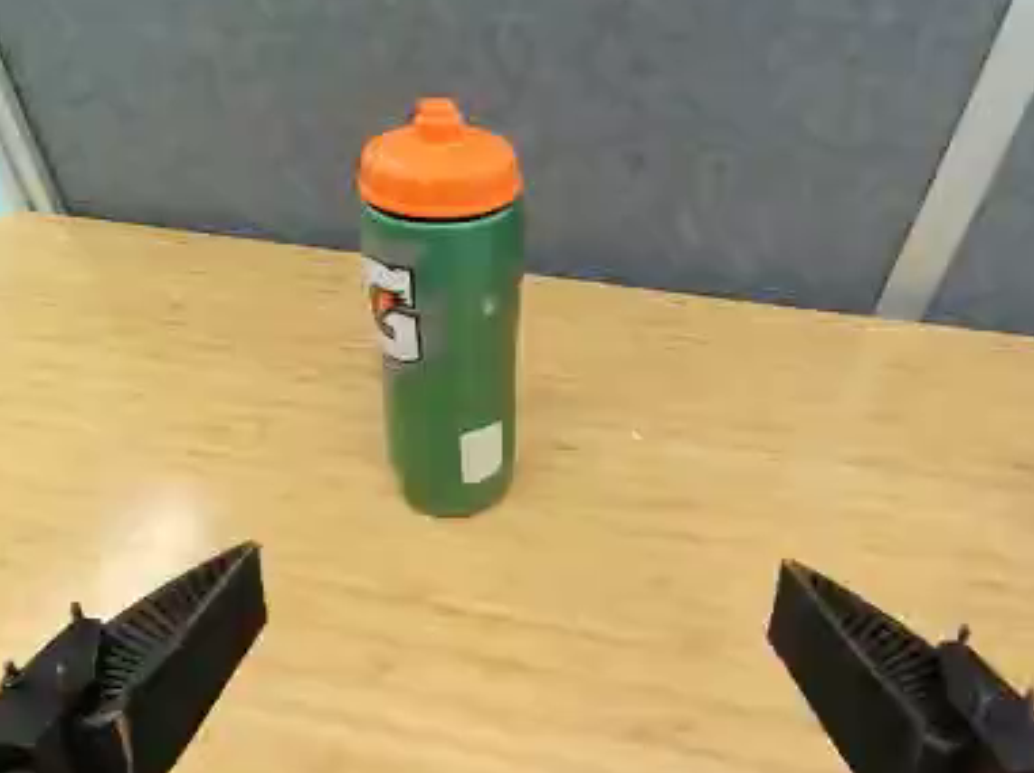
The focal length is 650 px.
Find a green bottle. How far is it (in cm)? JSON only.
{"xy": [441, 180], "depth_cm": 25.9}
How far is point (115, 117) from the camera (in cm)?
61.3
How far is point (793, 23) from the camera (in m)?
0.47
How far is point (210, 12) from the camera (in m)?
0.54
